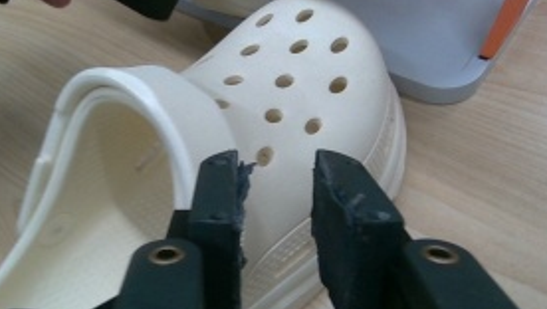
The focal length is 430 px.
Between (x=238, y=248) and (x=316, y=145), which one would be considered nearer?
(x=238, y=248)

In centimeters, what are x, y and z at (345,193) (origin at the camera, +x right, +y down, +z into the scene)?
(1.4, 0.8, 8.6)

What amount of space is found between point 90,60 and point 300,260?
23.6cm

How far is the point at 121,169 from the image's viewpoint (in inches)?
6.96

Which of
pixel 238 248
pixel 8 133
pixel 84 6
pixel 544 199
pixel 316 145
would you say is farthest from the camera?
pixel 84 6

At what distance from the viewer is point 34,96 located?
30.1 cm

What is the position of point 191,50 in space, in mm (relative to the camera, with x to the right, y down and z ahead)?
(-58, -74, 303)

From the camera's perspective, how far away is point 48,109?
290 mm

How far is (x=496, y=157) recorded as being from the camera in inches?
8.62

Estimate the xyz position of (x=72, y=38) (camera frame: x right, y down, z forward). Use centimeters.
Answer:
(-16.1, -9.3, 33.4)

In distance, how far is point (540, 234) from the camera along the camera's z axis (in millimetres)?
194

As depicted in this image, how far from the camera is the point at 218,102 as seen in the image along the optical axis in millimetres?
169

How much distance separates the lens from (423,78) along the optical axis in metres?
0.24

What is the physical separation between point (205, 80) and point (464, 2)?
183 millimetres

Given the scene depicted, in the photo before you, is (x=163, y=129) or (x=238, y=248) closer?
(x=238, y=248)

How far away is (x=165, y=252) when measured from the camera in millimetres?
72

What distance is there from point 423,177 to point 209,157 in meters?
0.15

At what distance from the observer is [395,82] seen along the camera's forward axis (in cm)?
24.9

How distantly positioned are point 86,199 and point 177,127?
0.310 feet

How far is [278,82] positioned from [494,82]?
0.14 meters

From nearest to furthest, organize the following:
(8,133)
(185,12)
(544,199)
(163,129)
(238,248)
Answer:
(238,248), (163,129), (544,199), (8,133), (185,12)

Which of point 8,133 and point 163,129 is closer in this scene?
point 163,129

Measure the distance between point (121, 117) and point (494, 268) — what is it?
0.17 metres
